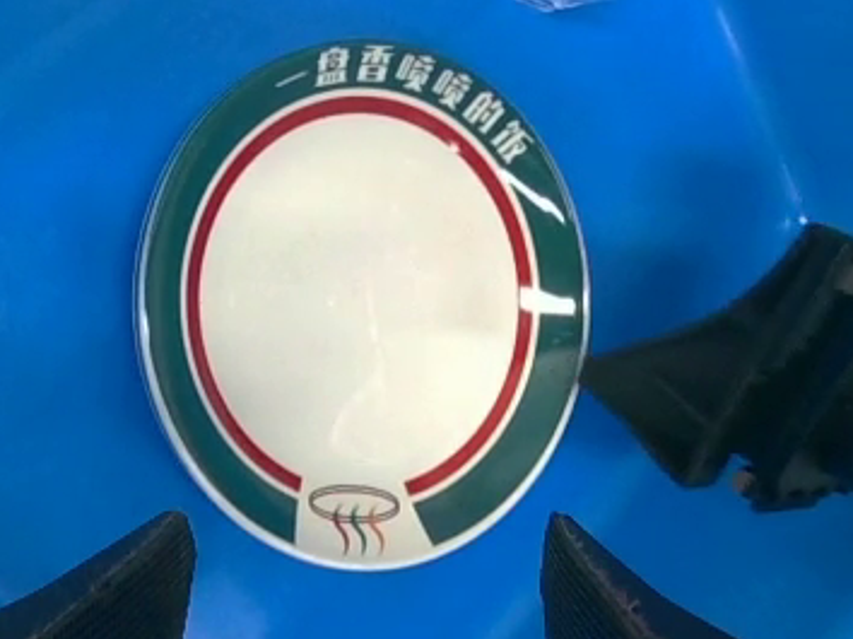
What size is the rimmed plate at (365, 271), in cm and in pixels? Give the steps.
True size ≈ 20.2 cm
Opposite edges: (362, 42), (362, 567)
Size in pixels = 567 − 42 = 525 px
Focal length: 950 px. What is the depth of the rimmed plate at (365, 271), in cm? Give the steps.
Distance = focal length × true size / size in pixels = 950 × 20.2 / 525 = 36.6 cm
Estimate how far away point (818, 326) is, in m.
0.32
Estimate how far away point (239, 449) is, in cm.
34.8
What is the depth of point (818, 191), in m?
0.52
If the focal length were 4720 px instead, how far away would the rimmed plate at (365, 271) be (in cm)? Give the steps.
Distance = focal length × true size / size in pixels = 4720 × 20.2 / 525 = 181.6 cm
